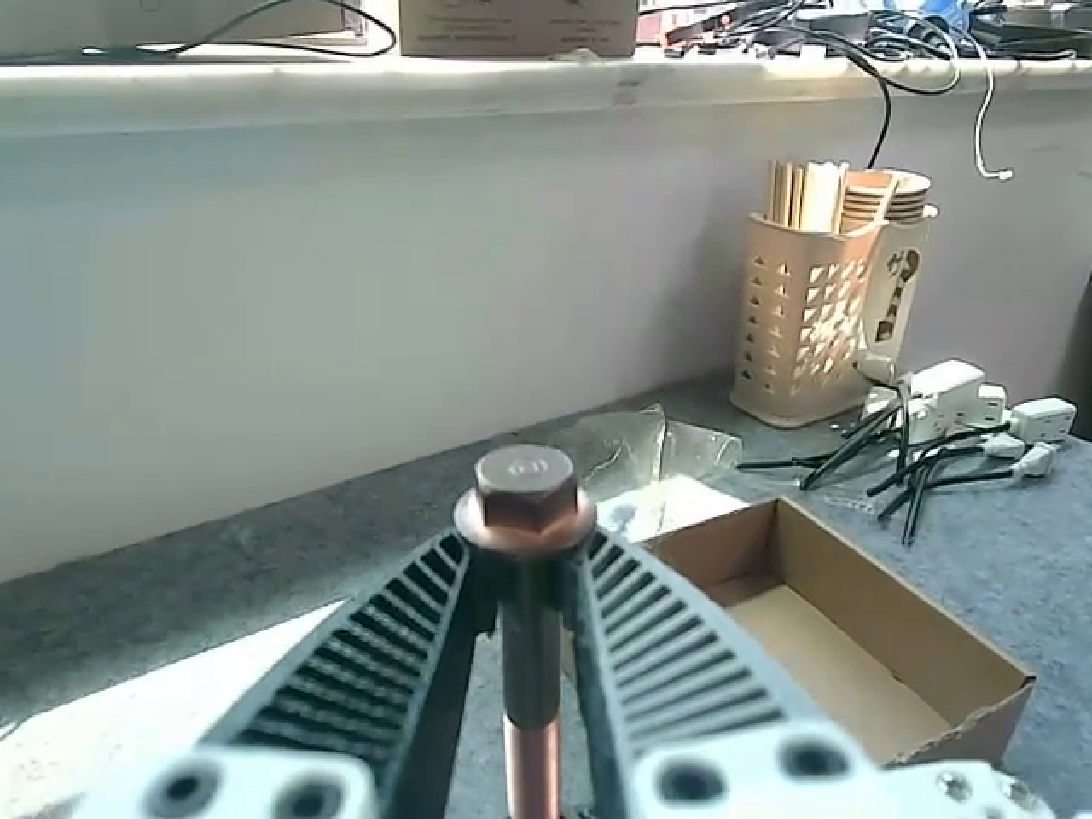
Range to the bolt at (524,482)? 0.111 m
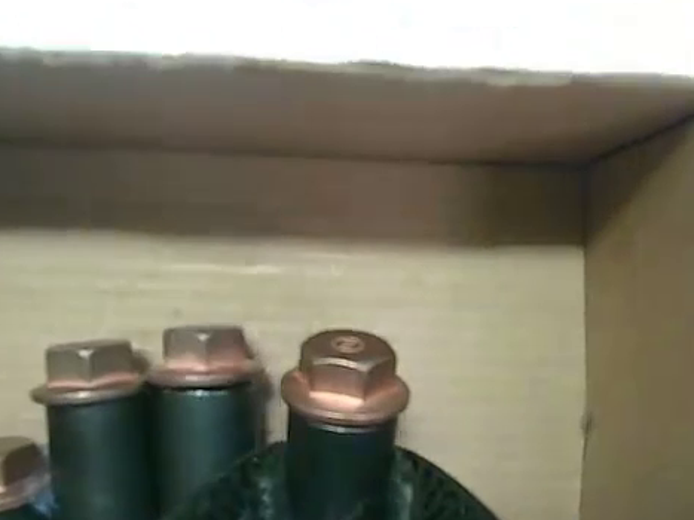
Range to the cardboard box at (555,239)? 0.136 m
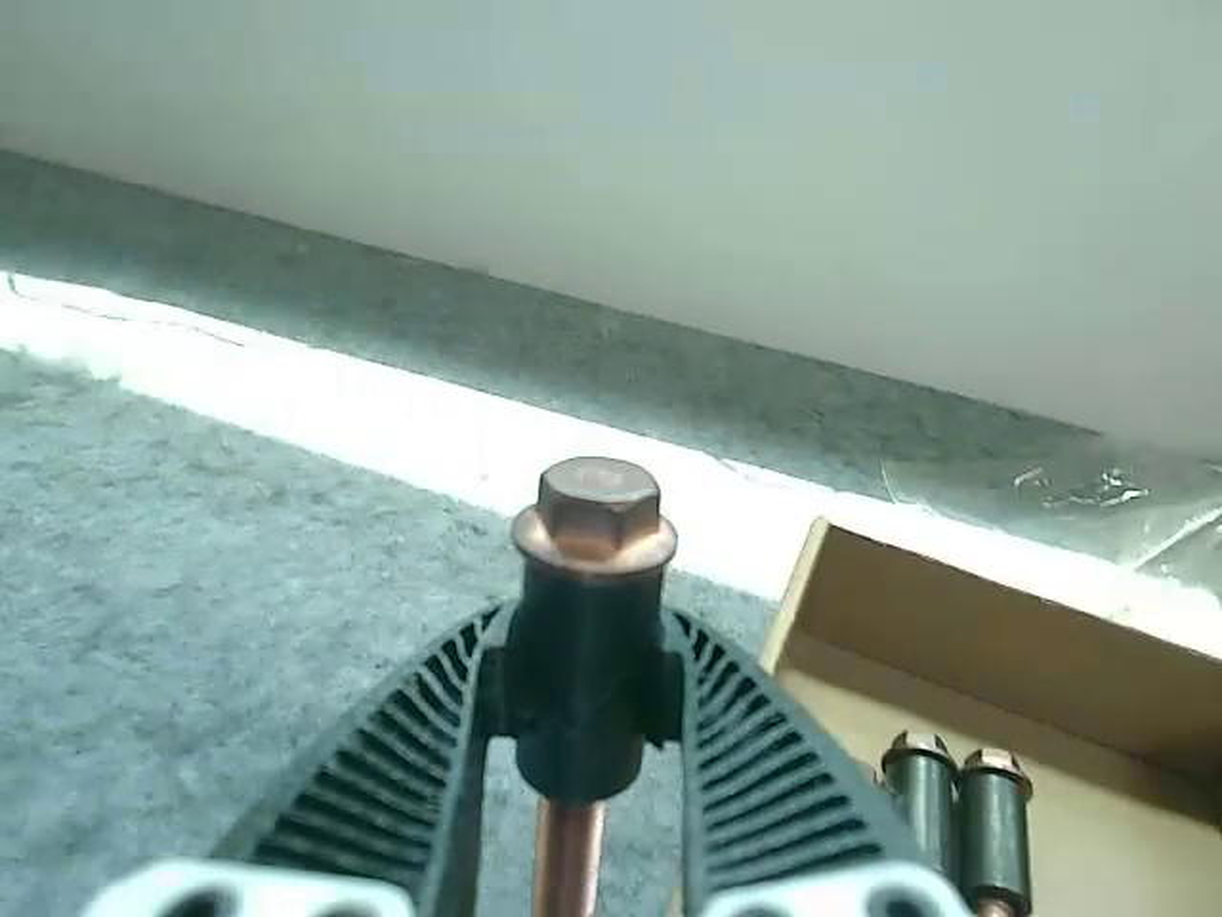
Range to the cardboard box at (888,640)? 0.282 m
